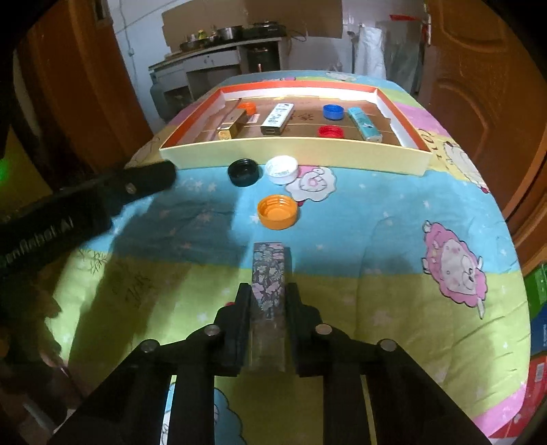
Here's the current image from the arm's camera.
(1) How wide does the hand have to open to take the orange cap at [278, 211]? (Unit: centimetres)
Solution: 3.1 centimetres
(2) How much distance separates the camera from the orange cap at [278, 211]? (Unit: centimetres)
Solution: 16.7 centimetres
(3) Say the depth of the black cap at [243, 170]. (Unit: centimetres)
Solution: 19.2 centimetres
